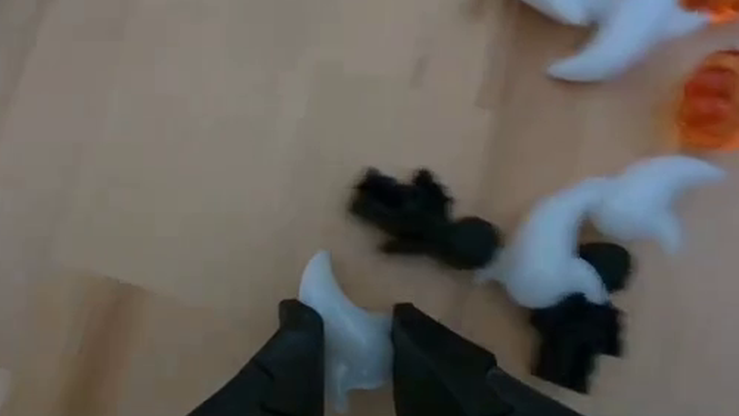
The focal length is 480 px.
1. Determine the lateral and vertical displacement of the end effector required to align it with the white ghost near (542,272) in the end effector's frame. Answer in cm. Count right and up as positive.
(3.9, 1.3)
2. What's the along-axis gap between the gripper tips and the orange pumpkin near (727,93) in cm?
2.5
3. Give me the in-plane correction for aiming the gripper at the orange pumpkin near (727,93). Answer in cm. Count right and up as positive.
(8.9, 5.1)
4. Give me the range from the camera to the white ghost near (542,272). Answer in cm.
10.8
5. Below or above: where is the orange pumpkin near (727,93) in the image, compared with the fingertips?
above
